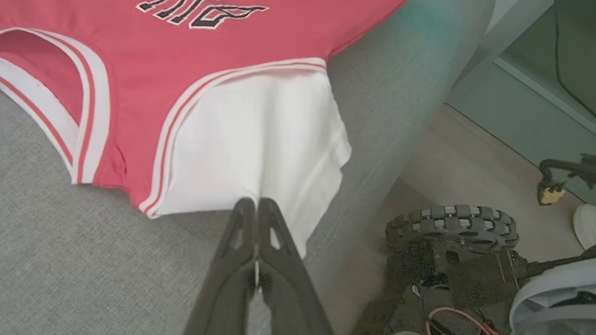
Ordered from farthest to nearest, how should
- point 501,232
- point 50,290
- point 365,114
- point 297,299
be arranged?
1. point 501,232
2. point 365,114
3. point 50,290
4. point 297,299

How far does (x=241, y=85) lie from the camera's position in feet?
0.475

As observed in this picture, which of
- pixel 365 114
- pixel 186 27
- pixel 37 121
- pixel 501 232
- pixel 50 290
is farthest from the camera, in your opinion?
pixel 501 232

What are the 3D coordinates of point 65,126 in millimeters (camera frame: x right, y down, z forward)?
(-161, -29, 204)

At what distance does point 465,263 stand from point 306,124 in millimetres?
437

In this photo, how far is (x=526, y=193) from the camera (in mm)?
880

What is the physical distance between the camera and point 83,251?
0.182 metres

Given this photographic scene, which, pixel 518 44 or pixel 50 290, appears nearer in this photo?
pixel 50 290

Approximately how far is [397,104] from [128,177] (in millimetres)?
272

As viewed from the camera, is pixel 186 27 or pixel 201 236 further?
pixel 186 27

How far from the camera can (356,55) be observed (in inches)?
13.36

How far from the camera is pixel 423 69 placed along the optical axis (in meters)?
0.387

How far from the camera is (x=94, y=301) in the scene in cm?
17.5

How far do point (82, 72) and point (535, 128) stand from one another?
992mm

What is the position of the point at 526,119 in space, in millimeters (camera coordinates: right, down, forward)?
(561, -119, 859)

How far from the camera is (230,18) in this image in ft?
0.895

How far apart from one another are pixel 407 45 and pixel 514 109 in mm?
618

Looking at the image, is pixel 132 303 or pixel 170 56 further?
pixel 170 56

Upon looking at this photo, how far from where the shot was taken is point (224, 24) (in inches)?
10.52

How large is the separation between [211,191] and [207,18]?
20.3cm

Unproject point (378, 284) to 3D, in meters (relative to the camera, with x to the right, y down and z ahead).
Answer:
(0.151, 0.222, 0.624)

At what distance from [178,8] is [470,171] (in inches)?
31.26

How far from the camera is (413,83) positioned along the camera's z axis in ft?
1.221
